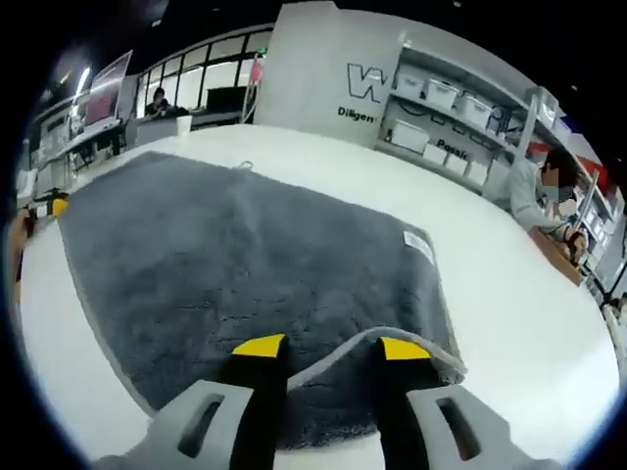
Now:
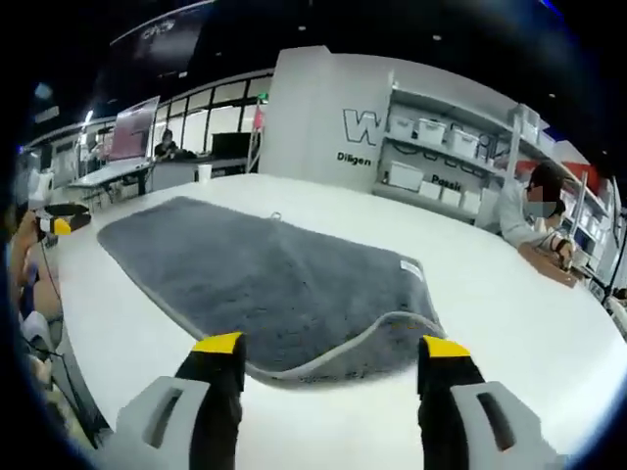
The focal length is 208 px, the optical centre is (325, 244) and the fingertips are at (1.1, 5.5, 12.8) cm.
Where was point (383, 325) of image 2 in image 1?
[362, 347]
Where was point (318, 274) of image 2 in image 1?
[279, 247]
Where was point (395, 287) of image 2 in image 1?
[393, 274]
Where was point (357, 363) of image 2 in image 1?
[308, 420]
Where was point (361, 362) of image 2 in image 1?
[317, 419]
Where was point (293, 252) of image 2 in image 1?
[250, 211]
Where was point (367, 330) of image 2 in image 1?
[334, 354]
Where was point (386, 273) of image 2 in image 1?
[382, 249]
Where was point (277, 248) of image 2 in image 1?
[231, 206]
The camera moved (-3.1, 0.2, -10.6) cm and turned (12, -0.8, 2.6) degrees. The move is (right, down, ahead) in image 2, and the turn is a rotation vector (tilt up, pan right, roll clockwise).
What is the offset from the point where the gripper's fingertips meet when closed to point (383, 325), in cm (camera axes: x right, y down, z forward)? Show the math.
Match in image 1: (362, 347)
Lens distortion: small
Corrected for the turn = (362, 347) rotated by (-12, 0.8, -2.6) degrees = (377, 407)
Disparity in y = 407 − 325 = 82 px
Pixels from centre = 407 − 244 = 163 px
Depth = (focal length × move down − pixels from centre × move ahead) / disparity = (208 × 0.2 − 163 × (-10.6)) / 82 = (41.6 − (-1727.8)) / 82 = 1769.4 / 82 = 21.6 cm
Right of the camera ≈ 6.5 cm
Down from the camera ≈ 9.1 cm
From the fingertips = (right, down, depth) − fingertips = (6.5, 9.1, 21.6) − (1.1, 5.5, 12.8) = (5.4, 3.6, 8.8) cm
If I closed now, would that point be between the fingertips? no
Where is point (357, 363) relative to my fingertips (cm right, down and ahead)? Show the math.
Match in image 1: (308, 420)
Lens distortion: too large to triangulate
Depth by eye ≈ 16.6 cm
Right of the camera ≈ 2.9 cm
Down from the camera ≈ 10.9 cm
From the fingertips = (right, down, depth) − fingertips = (2.9, 10.9, 16.6) − (1.1, 5.5, 12.8) = (1.8, 5.4, 3.8) cm
If I closed now, would that point be between the fingertips? no
